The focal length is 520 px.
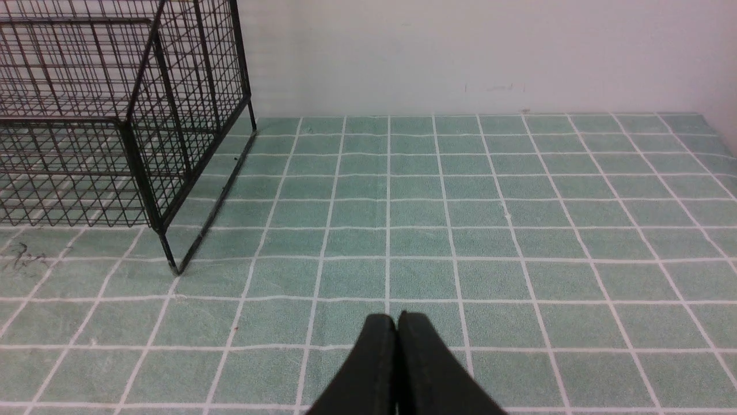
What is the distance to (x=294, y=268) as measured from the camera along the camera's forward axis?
0.408 m

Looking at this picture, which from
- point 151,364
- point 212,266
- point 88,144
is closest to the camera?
point 151,364

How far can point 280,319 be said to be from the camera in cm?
36.5

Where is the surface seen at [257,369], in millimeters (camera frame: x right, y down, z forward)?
(-77, 96, 331)

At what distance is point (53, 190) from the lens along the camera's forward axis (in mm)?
484

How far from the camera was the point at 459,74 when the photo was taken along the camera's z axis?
2.024ft

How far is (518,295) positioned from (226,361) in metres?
0.208

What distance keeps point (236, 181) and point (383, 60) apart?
225 millimetres

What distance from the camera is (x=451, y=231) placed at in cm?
44.6

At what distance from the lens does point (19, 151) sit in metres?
0.543

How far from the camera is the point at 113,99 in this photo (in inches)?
24.37

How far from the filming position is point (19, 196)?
18.76 inches

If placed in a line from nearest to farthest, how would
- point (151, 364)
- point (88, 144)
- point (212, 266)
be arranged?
1. point (151, 364)
2. point (212, 266)
3. point (88, 144)

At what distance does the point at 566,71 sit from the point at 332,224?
0.351 metres

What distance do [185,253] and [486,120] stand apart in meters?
0.381

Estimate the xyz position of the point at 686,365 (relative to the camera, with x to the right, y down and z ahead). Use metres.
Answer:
(0.192, 0.092, 0.327)

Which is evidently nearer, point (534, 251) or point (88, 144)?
point (534, 251)

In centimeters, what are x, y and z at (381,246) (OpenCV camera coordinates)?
(0.2, 2.4, 43.0)

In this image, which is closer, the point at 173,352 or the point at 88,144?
the point at 173,352

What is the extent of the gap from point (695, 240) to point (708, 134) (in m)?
0.219

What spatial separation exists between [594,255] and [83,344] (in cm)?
37.7

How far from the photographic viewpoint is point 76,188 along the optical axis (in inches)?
19.52

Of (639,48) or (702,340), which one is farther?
(639,48)
